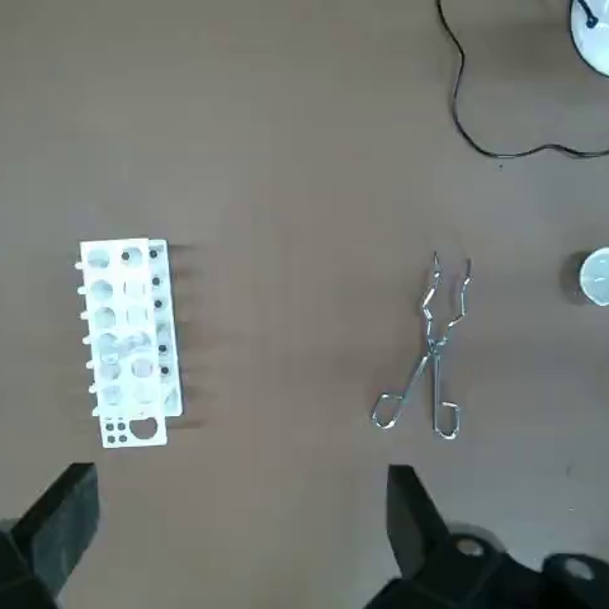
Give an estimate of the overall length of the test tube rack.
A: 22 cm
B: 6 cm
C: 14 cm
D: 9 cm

A

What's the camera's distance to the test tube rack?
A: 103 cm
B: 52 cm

B

